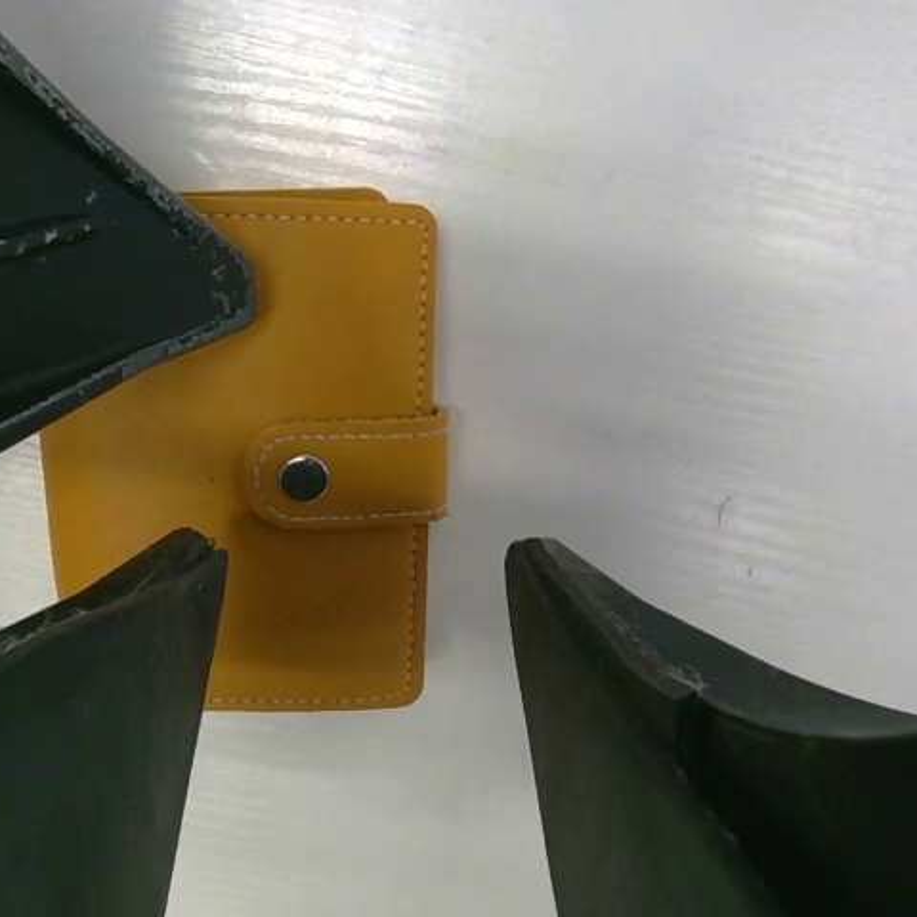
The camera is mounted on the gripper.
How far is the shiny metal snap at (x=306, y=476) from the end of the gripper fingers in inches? 0.8 inches
